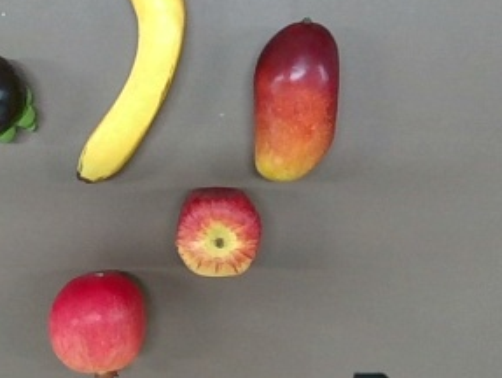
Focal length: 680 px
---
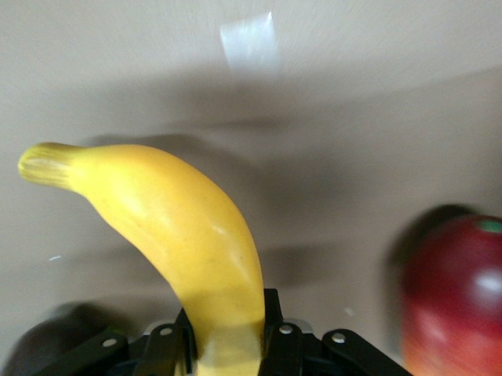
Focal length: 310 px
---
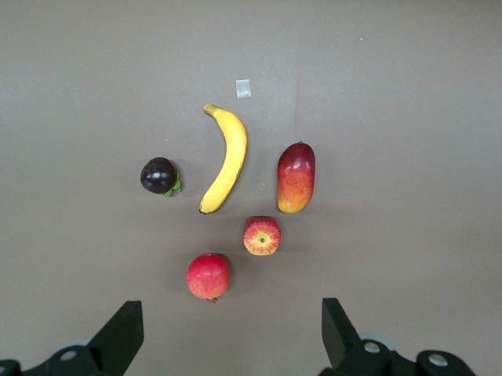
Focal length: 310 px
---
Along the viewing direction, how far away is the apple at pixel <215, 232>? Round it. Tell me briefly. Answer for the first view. 0.50 m.
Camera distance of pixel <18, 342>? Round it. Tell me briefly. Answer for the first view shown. Around 0.58 m.
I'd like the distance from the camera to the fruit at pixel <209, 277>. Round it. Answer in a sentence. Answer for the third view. The fruit at pixel <209, 277> sits about 0.52 m away.
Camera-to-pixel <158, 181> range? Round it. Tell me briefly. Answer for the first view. Close to 0.55 m.
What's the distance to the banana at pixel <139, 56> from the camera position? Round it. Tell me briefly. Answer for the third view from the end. Maybe 0.49 m.
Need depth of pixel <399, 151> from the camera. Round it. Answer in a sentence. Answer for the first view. It's roughly 0.56 m from the lens.
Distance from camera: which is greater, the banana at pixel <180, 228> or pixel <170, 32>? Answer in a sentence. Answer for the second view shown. Pixel <170, 32> is the more distant one.
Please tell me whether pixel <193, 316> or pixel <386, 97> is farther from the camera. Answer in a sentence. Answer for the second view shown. That would be pixel <386, 97>.
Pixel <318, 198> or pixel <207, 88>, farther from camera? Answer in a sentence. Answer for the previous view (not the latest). That would be pixel <318, 198>.
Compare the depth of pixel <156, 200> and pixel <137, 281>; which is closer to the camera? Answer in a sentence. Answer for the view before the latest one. Pixel <156, 200> sits closer.
